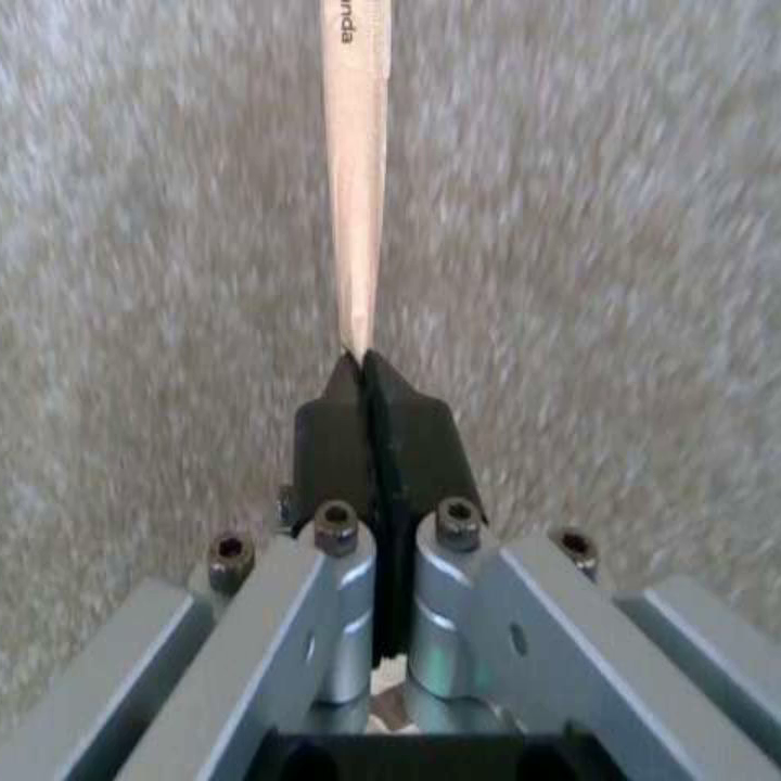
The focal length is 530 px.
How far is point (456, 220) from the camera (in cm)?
15.0
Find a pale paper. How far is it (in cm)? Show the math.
Location: (348, 110)
Endpoints: (329, 181), (384, 181)
Size in pixels = 384 − 329 = 55 px
Real size ≈ 1.5 cm
Depth = focal length × real size ÷ size in pixels = 530 × 1.5 ÷ 55 = 14.5 cm
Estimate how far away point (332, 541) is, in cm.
9.1
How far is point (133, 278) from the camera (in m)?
0.156
